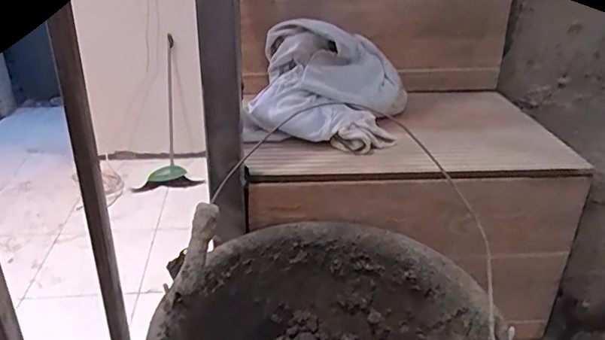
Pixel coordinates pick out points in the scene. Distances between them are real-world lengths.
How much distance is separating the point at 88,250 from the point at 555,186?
255.1 cm

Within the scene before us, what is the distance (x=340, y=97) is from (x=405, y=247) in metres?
0.196

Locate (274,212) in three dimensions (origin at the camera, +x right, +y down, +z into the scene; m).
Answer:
(-0.029, 0.043, 0.526)

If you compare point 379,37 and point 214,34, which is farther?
point 379,37

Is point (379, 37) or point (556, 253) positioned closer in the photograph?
point (556, 253)

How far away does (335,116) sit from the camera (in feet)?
1.888

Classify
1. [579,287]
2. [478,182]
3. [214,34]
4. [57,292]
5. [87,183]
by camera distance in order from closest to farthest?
[214,34] → [87,183] → [478,182] → [579,287] → [57,292]

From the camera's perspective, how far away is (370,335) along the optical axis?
0.545 meters

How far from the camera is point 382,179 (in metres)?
0.529

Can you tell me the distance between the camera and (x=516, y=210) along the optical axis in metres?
0.562

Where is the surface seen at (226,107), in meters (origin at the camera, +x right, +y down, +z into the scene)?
(-0.067, -0.055, 0.463)

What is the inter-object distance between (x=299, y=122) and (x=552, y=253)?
32.6 cm

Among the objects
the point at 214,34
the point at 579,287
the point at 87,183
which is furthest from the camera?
the point at 579,287

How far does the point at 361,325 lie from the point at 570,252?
0.863ft

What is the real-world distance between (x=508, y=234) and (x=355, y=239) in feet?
0.609

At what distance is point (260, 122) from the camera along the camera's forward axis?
0.568 metres

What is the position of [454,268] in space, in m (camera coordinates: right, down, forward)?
(0.135, 0.088, 0.463)

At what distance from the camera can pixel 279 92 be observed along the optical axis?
0.603 meters

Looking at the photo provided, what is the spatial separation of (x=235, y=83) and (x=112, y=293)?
0.272 metres

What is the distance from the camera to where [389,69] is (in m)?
0.654

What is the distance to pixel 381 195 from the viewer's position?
1.759ft

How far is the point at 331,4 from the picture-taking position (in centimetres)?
70.0

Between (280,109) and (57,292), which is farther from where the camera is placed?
(57,292)
